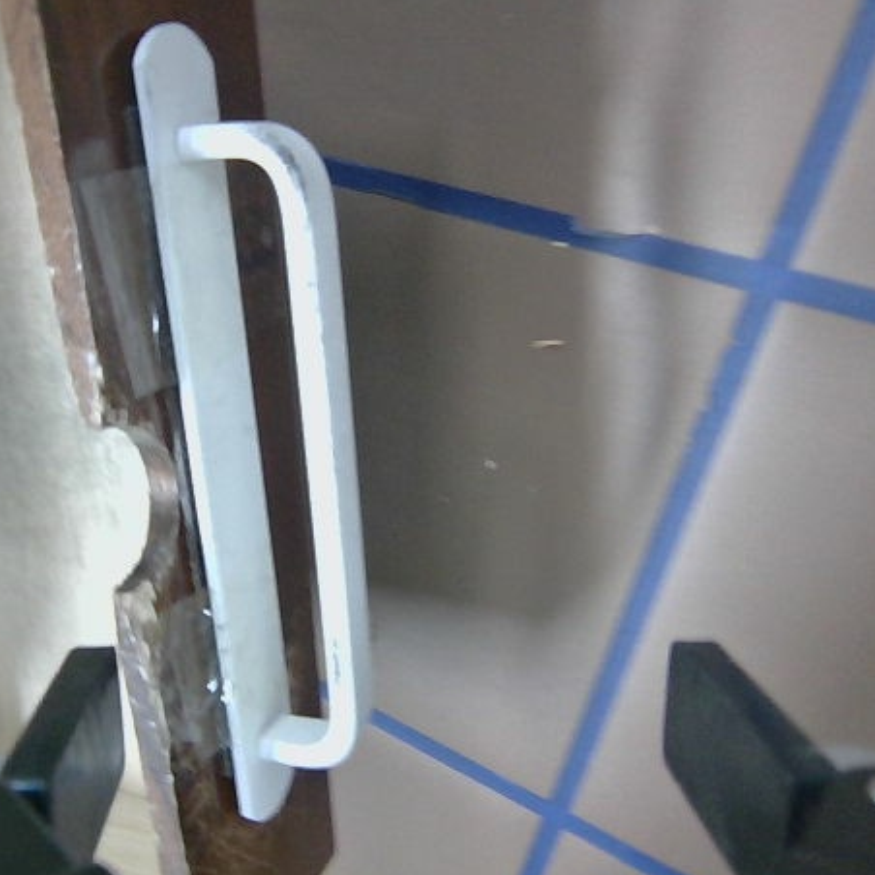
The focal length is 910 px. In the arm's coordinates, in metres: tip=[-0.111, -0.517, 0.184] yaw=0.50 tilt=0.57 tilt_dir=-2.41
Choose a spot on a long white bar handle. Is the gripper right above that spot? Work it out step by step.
Long white bar handle: at (186, 140)
Going straight down, the gripper lands at: (657, 402)
Offset right in the picture ≈ -0.070 m
Offset up in the picture ≈ 0.088 m
Picture right, in the arm's axes = (cos(yaw), sin(yaw)) = (cos(0.50), sin(0.50)) = (0.878, 0.479)
Picture up, in the arm's axes = (-sin(yaw), cos(yaw)) = (-0.479, 0.878)
Move = offset right · picture right + offset up · picture up = -0.070 · (0.878, 0.479) + 0.088 · (-0.479, 0.878) = (-0.104, 0.044) m
Target = tip + move = (-0.111, -0.517) + (-0.104, 0.044) = (-0.215, -0.473) m
Length of the move = √((-0.104)² + 0.044²) = 0.113 m
Lined up (within 0.02 m)? 0.113 ≥ 0.02, so no
